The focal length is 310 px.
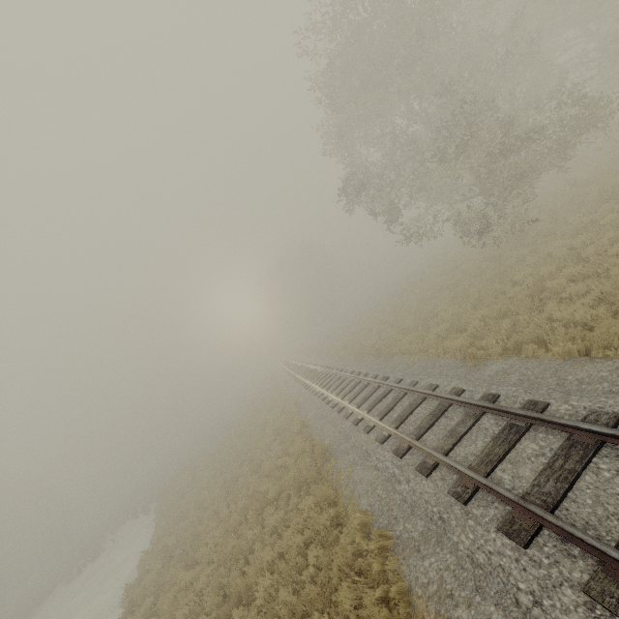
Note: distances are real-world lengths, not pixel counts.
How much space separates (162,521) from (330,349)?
19.7 m

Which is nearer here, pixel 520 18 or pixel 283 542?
pixel 283 542

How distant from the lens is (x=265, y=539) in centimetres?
996

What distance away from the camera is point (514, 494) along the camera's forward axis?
4562 mm

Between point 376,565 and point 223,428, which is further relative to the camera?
point 223,428

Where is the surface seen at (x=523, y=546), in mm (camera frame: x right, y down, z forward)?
(2820, 3126, 4074)

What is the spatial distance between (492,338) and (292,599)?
364 inches

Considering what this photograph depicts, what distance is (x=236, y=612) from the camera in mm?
7699

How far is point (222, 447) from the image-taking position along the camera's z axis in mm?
29719

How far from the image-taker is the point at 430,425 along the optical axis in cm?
789

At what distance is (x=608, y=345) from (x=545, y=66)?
81.3 feet

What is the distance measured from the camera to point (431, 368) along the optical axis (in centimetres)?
1114

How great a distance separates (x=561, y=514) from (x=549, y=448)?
1183 mm

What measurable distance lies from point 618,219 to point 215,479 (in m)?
23.9

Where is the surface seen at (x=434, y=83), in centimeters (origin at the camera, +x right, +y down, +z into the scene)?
(688, -1240, 1700)

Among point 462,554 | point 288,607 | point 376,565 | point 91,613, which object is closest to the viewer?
point 462,554

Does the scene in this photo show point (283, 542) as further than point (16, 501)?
No

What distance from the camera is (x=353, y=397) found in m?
13.9

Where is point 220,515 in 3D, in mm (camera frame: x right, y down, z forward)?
(-4126, 9523, 14273)

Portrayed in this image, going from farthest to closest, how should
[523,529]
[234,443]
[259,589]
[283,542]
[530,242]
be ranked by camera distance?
[234,443] → [530,242] → [283,542] → [259,589] → [523,529]

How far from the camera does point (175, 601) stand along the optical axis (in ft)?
32.8
